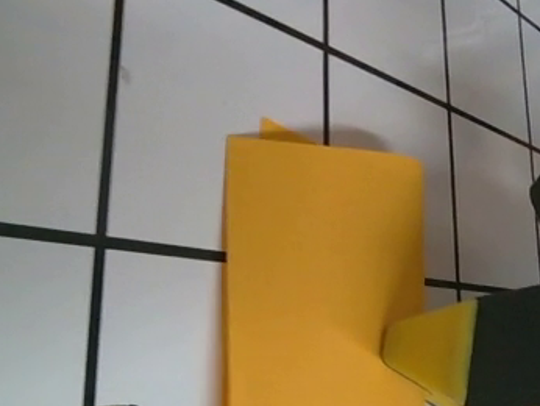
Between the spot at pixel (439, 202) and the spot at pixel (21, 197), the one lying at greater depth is the spot at pixel (439, 202).
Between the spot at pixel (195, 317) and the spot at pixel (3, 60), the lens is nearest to the spot at pixel (3, 60).
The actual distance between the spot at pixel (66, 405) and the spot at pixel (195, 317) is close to 50 mm.
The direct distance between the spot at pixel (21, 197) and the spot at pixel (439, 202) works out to 212 mm.
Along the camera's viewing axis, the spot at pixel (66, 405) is 177 mm out.
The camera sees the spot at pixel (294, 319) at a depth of 236 mm.
